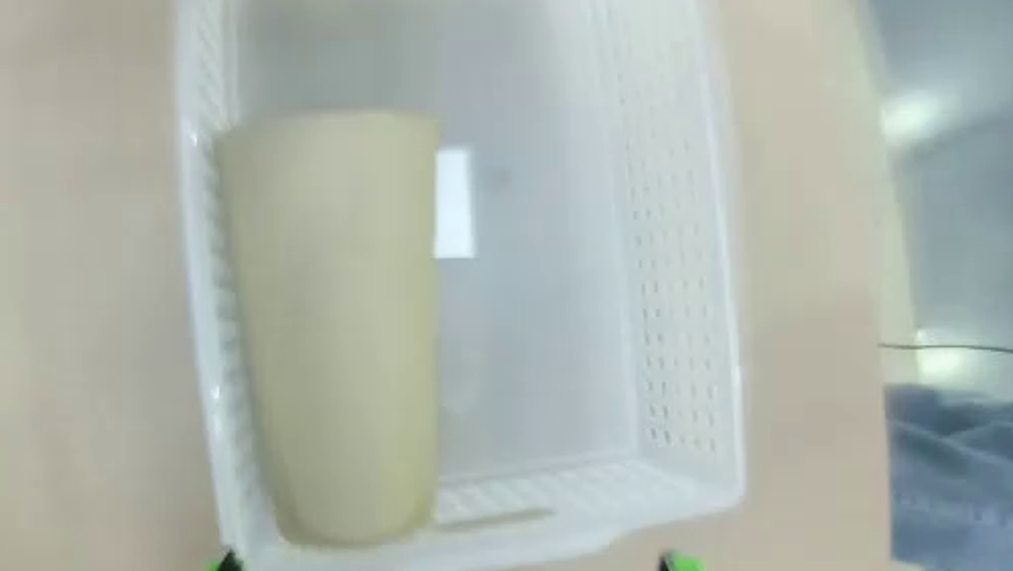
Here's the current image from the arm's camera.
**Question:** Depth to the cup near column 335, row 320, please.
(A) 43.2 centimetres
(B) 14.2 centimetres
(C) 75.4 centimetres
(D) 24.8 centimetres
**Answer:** D

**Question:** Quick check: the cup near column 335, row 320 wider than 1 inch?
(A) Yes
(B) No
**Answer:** A

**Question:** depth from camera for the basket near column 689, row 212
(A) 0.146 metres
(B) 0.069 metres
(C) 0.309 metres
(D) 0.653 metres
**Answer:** C

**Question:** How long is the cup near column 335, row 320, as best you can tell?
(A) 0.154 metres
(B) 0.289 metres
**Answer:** A

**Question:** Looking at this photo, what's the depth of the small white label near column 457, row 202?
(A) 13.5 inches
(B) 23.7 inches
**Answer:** A

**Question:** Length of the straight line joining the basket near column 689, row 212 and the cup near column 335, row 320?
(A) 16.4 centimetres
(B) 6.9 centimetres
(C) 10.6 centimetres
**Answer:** A

